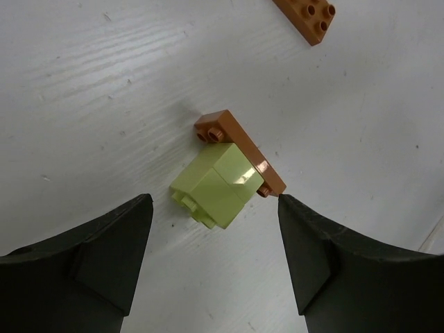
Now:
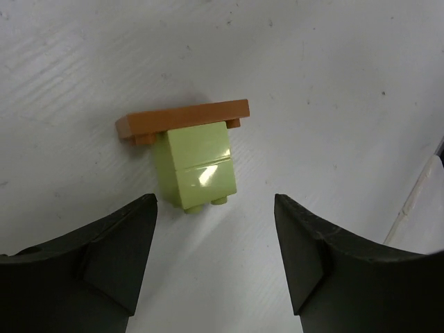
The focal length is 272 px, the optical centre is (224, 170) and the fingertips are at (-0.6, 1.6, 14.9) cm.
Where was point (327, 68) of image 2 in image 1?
[378, 117]
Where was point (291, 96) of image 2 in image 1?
[348, 133]
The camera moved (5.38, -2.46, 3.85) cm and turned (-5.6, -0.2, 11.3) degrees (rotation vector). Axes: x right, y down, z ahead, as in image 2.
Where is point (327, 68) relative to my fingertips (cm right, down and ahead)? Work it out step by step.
Same point in image 1: (378, 117)
Lens distortion: small
Corrected for the turn = (378, 117) rotated by (5.6, 0.2, -11.3) degrees = (367, 58)
Parallax in x = 367 − 327 = 40 px
Pixels from centre = 367 − 224 = 143 px
Depth = (focal length × move right − pixels from centre × move ahead) / parallax = (272 × 5.38 − 143 × 3.85) / 40 = (1463.36 − 550.55) / 40 = 912.81 / 40 = 22.8 cm
Right of the camera = (x − centre x) × depth / focal length = (327 − 224) × 22.8 / 272 = 8.6 cm
Down from the camera = (y − centre y) × depth / focal length = (68 − 170) × 22.8 / 272 = -8.5 cm
Offset = (right, down, depth) − fingertips = (8.6, -8.5, 22.8) − (-0.6, 1.6, 14.9) = (9.2, -10.1, 7.9) cm
Between the fingers? no
